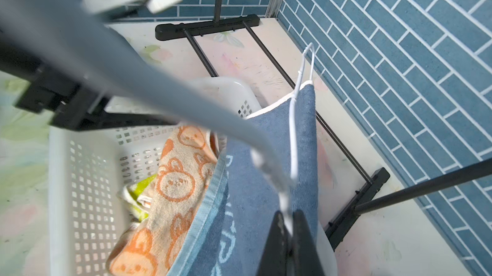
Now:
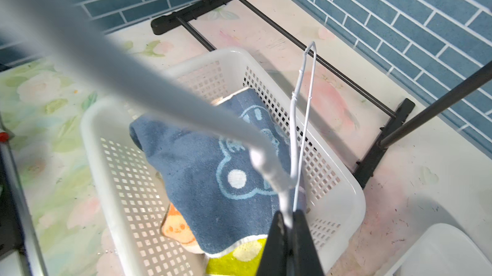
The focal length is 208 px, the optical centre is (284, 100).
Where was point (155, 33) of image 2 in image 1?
[157, 37]
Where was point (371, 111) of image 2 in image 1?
[349, 172]
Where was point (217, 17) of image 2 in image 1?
[223, 40]
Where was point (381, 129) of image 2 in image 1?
[356, 192]
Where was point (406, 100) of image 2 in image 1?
[382, 169]
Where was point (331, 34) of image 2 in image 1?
[325, 87]
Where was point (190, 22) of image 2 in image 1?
[195, 38]
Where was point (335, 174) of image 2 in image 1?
hidden
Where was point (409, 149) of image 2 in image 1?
[379, 219]
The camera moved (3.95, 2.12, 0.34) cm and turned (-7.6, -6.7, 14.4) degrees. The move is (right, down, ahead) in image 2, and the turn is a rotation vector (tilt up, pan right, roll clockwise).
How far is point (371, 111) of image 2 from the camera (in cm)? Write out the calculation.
Match in image 1: (349, 172)
Lens distortion: small, but non-square pixels can throw off triangulation
Estimated depth ≈ 49.7 cm
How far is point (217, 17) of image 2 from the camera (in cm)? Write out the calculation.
Match in image 1: (223, 40)
Lens distortion: small, but non-square pixels can throw off triangulation
Estimated depth ≈ 59.8 cm
